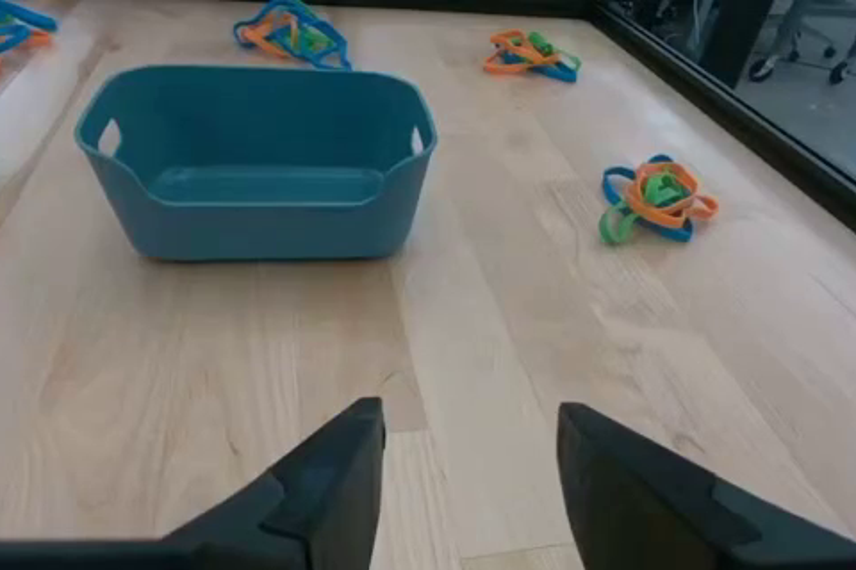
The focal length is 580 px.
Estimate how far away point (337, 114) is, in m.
0.325
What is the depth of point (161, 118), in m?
0.306
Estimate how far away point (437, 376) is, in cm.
24.0
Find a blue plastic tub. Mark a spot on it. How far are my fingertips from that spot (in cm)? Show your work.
Where the fingertips would meet: at (476, 421), depth ≈ 10.9 cm
Blue plastic tub: at (266, 166), depth ≈ 33.5 cm
Forward = object depth − fingertip depth = 33.5 − 10.9 = 22.6 cm
Right of the fingertips ≈ -10.0 cm
Down from the fingertips ≈ -11.0 cm
Total distance = √(forward² + right² + down²) = √(22.6² + (-10.0)² + (-11.0)²) = 27.1 cm
